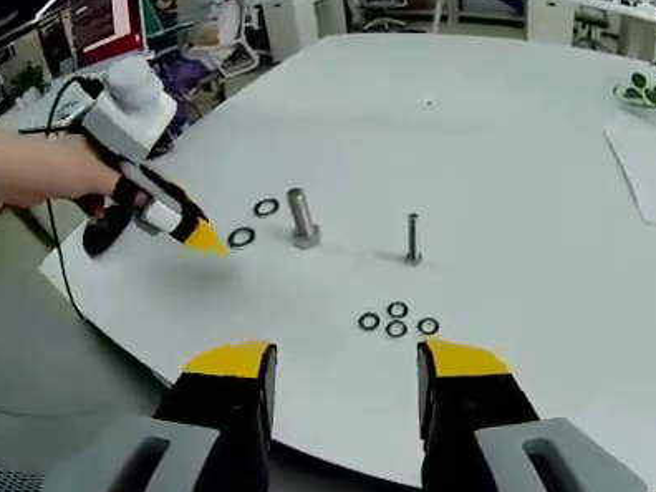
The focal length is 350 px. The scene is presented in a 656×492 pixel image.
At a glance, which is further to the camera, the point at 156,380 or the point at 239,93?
the point at 239,93

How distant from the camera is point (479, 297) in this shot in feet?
1.000

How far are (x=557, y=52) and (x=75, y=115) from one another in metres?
1.220

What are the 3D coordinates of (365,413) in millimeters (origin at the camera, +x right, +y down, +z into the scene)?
(28, 133, 252)

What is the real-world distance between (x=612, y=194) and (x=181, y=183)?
2.138ft

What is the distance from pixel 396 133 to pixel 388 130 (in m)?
0.019

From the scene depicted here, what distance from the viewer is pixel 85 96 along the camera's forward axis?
0.522 meters

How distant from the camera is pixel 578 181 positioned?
0.379 meters

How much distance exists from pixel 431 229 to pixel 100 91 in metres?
0.358

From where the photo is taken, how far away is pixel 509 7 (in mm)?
3728

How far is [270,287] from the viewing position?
35.9 centimetres

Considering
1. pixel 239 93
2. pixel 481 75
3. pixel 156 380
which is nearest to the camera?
pixel 156 380

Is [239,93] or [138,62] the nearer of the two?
[138,62]

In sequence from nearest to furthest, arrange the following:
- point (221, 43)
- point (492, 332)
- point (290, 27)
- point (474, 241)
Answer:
point (492, 332)
point (474, 241)
point (221, 43)
point (290, 27)

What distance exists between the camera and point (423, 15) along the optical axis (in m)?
4.287

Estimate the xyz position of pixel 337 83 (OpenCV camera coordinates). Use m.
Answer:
(0.021, -0.371, 0.743)

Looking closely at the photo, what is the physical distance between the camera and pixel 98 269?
422 millimetres

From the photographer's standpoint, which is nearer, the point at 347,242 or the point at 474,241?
the point at 474,241

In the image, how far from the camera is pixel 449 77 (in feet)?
2.231

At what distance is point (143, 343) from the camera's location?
0.327 metres

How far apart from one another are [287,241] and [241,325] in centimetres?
11.9

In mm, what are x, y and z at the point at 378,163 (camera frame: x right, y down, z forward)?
(72, -117, 483)

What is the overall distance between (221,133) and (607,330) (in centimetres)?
69.6
